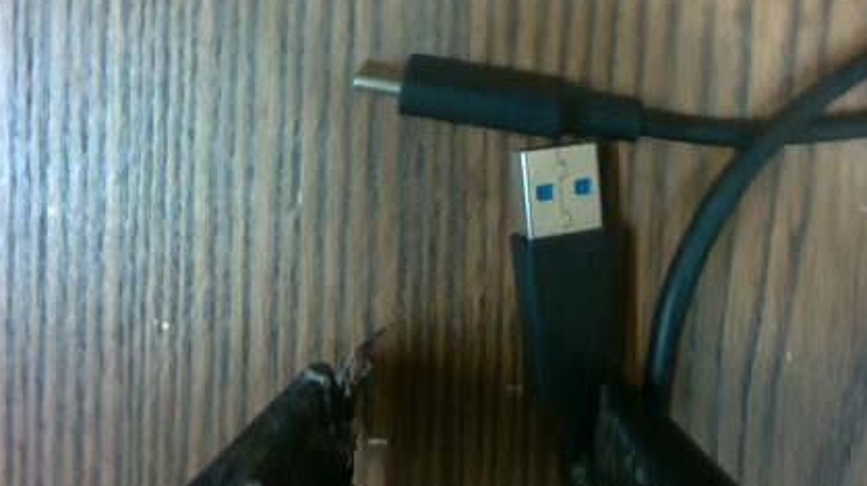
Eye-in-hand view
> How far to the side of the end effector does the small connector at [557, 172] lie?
0.4 inches to the right
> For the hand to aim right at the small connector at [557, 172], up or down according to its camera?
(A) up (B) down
A
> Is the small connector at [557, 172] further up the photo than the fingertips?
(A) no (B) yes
B
